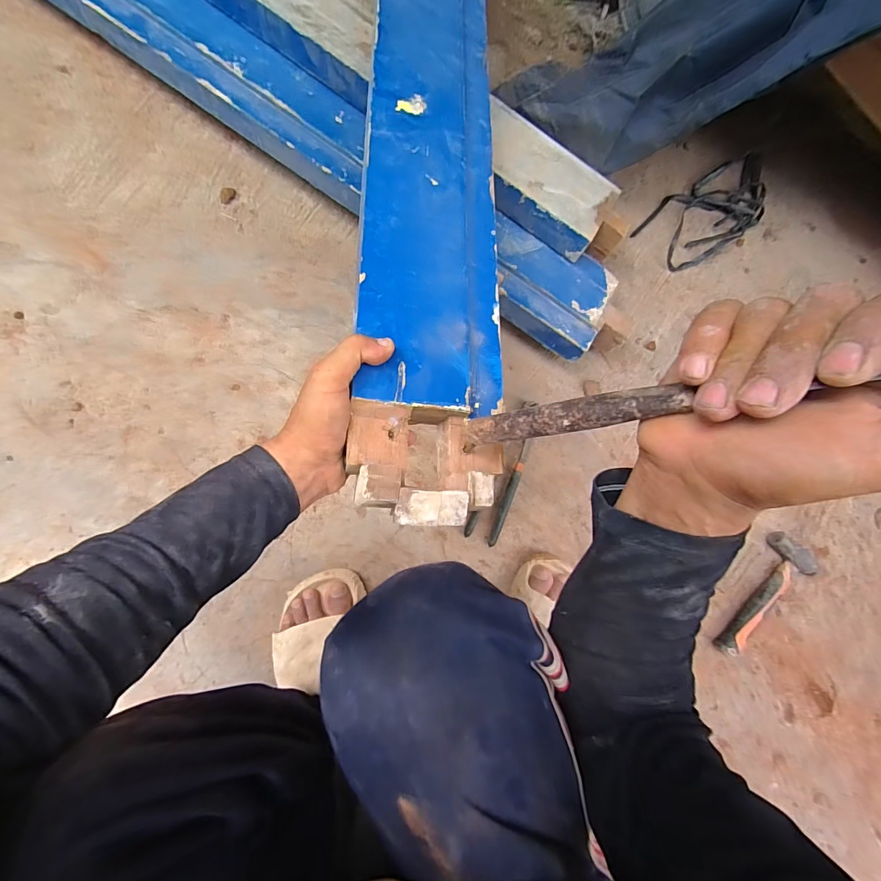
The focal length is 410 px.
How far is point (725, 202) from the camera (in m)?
0.649
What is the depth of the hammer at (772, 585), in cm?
65.2
